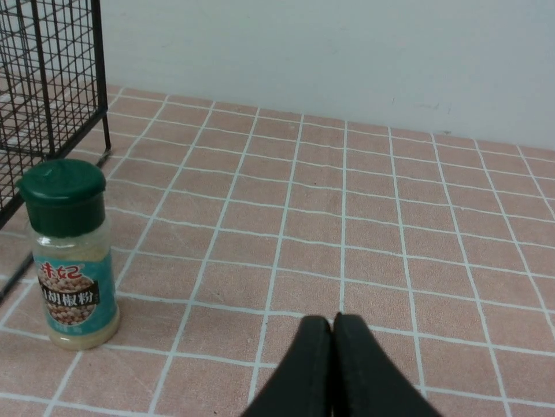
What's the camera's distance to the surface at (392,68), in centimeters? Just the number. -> 55.6
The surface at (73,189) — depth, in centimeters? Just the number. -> 25.2
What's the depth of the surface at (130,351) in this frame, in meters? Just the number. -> 0.305
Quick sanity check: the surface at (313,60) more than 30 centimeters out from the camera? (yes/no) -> yes
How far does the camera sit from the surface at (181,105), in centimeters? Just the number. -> 57.8
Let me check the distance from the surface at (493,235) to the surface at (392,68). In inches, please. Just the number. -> 8.6
